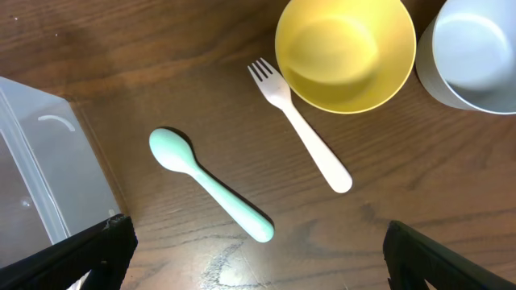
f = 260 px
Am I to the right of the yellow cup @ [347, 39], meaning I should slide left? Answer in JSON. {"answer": false}
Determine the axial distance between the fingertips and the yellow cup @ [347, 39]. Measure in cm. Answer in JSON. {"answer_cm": 21.3}
